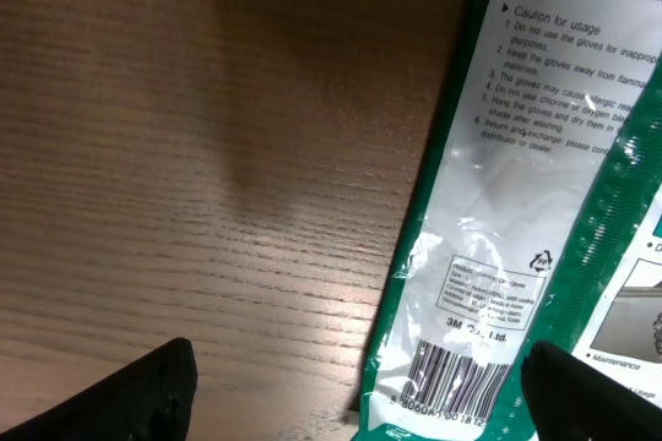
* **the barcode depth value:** 0.152m
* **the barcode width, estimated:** 0.035m
